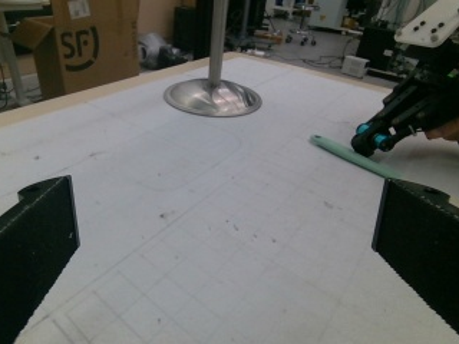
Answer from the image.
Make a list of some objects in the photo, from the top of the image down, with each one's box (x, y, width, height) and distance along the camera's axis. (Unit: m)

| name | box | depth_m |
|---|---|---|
| cardboard box | [11, 0, 128, 99] | 1.593 |
| metal pole stand | [164, 0, 98, 118] | 0.466 |
| cardboard box | [254, 30, 30, 14] | 3.589 |

